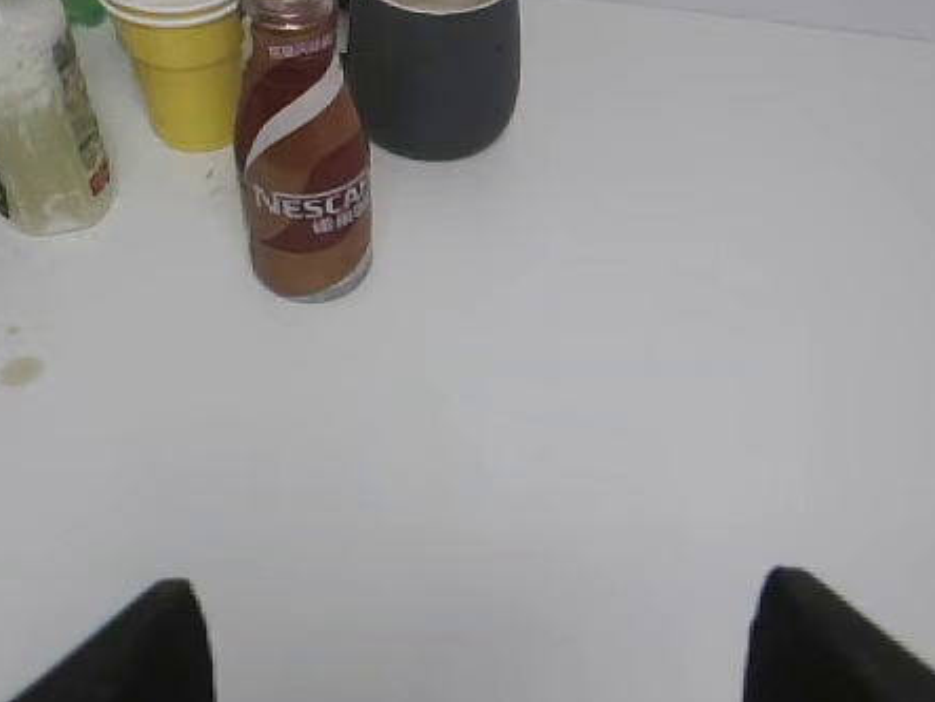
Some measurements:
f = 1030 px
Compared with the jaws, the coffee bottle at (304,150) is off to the left.
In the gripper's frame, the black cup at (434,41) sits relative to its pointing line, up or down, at 4.3cm up.
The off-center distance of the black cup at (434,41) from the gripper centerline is 1.6cm left.
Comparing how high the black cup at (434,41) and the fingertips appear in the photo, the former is higher.
